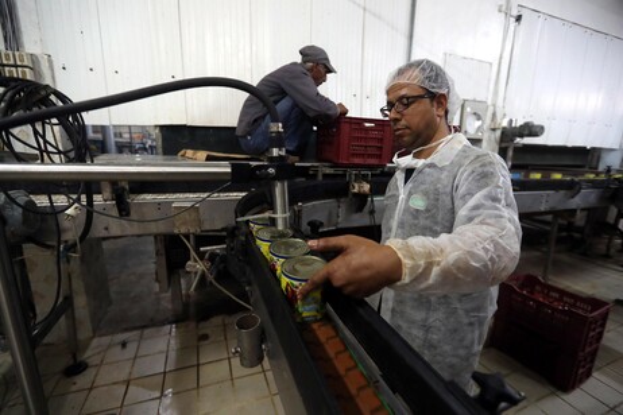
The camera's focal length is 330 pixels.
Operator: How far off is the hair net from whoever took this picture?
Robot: 90.0 cm
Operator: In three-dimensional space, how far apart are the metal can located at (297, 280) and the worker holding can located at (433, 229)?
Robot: 47.0 cm
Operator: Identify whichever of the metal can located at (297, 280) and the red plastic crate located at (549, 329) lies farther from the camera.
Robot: the red plastic crate
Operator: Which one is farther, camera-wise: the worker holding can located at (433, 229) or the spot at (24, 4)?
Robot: the spot at (24, 4)
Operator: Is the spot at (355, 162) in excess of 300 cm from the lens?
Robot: no
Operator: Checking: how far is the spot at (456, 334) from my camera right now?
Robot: 89.7 cm
